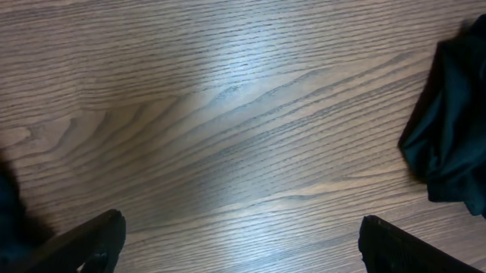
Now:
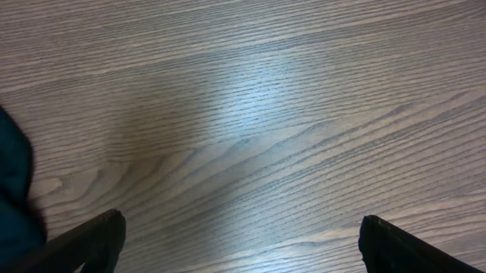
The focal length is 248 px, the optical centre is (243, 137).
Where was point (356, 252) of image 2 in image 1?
[344, 206]
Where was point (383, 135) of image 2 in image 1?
[379, 86]
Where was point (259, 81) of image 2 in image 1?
[249, 21]
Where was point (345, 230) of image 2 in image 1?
[334, 183]
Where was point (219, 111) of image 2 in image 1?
[204, 54]
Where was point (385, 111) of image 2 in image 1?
[384, 59]
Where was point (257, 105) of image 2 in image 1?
[247, 49]
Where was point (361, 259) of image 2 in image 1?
[349, 212]
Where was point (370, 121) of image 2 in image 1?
[367, 70]
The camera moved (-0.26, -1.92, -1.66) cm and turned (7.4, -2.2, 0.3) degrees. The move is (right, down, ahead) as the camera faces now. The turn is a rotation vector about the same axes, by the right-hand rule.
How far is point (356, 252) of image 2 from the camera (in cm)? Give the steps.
In image 1: (344, 206)
Lens distortion: small
Corrected for the turn = (344, 206) rotated by (-7.4, 2.2, -0.3) degrees = (361, 243)
Disparity in y = 243 - 252 = -9 px, too small to triangulate
Depth by eye ≈ 27.9 cm
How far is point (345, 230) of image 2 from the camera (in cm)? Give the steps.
In image 1: (334, 183)
Lens distortion: small
Corrected for the turn = (334, 183) rotated by (-7.4, 2.2, -0.3) degrees = (349, 218)
Disparity in y = 218 - 230 = -12 px
Pixels from centre = 218 - 137 = 81 px
Depth = (focal length * move down - pixels from centre * move ahead) / disparity = (248 * (-1.92) - 81 * (-1.66)) / (-12) = (-476.16 - (-134.46)) / (-12) = -341.7 / (-12) = 28.5 cm
